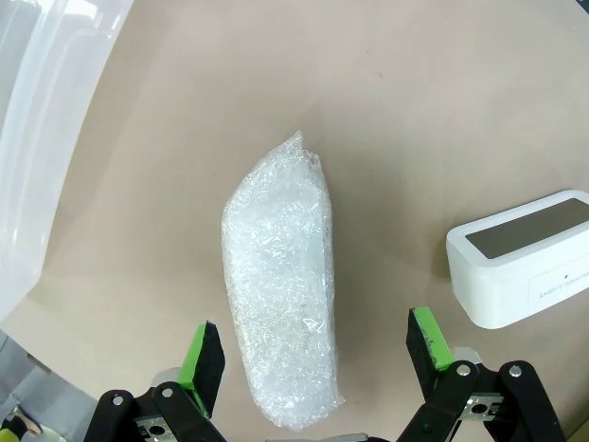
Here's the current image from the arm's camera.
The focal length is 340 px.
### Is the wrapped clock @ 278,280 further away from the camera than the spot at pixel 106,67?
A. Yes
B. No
B

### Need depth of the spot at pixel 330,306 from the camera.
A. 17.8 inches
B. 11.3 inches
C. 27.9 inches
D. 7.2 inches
D

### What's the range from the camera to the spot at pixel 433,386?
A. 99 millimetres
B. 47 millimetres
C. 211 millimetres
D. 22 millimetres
A

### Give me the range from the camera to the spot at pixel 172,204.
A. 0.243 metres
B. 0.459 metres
A

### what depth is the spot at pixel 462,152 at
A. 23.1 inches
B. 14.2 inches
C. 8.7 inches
C

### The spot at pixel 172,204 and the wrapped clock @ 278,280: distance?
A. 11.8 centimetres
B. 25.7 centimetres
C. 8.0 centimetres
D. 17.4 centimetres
A

